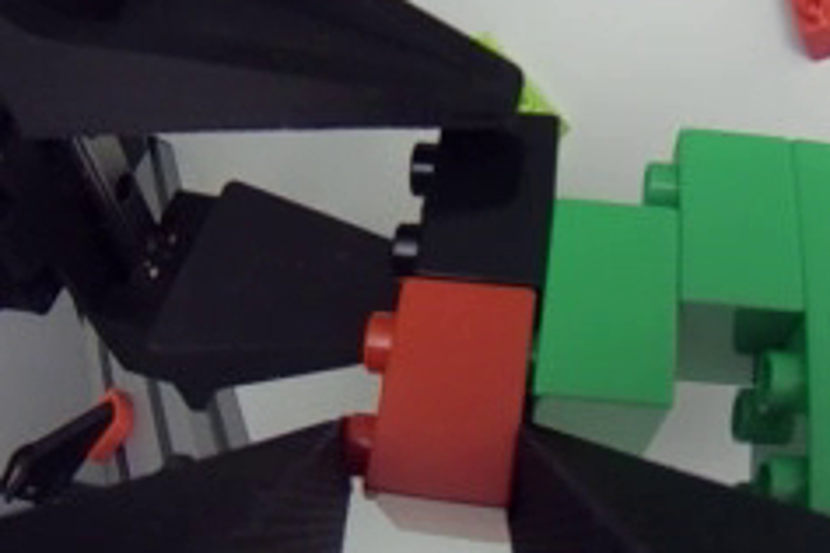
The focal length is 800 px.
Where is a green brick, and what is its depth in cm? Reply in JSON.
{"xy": [604, 351], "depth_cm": 10.5}
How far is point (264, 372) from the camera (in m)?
0.172
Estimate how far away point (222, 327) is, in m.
0.167
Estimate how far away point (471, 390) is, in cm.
10.5
